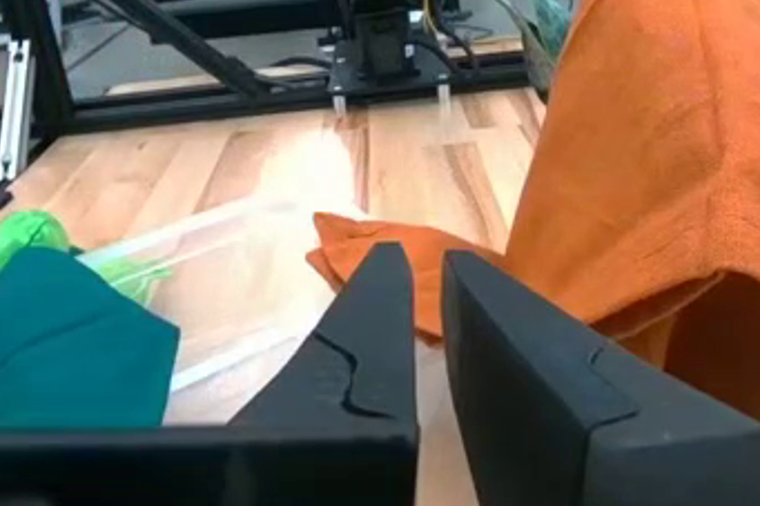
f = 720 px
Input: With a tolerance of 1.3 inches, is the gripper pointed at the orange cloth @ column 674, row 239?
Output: no
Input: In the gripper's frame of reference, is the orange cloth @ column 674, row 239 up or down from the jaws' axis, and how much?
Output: Down 0.8 inches.
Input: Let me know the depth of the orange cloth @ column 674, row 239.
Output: Approximately 6.6 inches.
